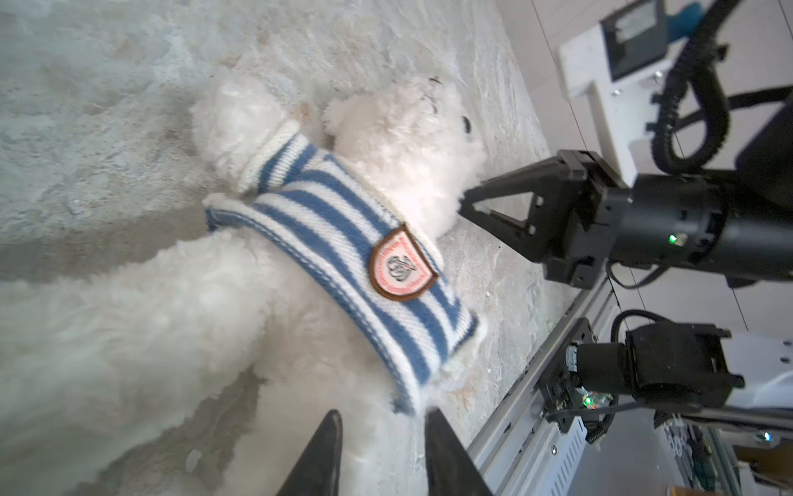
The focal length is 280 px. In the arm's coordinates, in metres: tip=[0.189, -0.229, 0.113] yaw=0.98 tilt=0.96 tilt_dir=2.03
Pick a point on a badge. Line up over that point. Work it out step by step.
Badge: at (401, 268)
Going straight down, the gripper lands at: (281, 398)
Error right in the picture: about 0.017 m
Error up in the picture: about 0.057 m
Picture right, in the arm's axes = (cos(yaw), sin(yaw)) = (cos(0.98), sin(0.98)) = (0.557, 0.830)
Picture up, in the arm's axes = (-sin(yaw), cos(yaw)) = (-0.830, 0.557)
Move = error right * picture right + error up * picture up = 0.017 * (0.557, 0.830) + 0.057 * (-0.830, 0.557) = (-0.038, 0.046) m
Target = tip + move = (0.189, -0.229) + (-0.038, 0.046) = (0.151, -0.183) m
Distance to move = sqrt((-0.038)^2 + 0.046^2) = 0.060 m
Lined up to begin with (within 0.02 m)? 0.060 >= 0.02, so no
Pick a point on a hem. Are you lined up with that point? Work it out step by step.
Hem: at (409, 397)
Going straight down, the gripper lands at: (281, 398)
Error right in the picture: about 0.021 m
Error up in the picture: about 0.006 m
Picture right, in the arm's axes = (cos(yaw), sin(yaw)) = (cos(0.98), sin(0.98)) = (0.557, 0.830)
Picture up, in the arm's axes = (-sin(yaw), cos(yaw)) = (-0.830, 0.557)
Move = error right * picture right + error up * picture up = 0.021 * (0.557, 0.830) + 0.006 * (-0.830, 0.557) = (0.007, 0.021) m
Target = tip + move = (0.189, -0.229) + (0.007, 0.021) = (0.196, -0.208) m
Distance to move = sqrt(0.007^2 + 0.021^2) = 0.022 m
Lined up (within 0.02 m)? 0.022 >= 0.02, so no
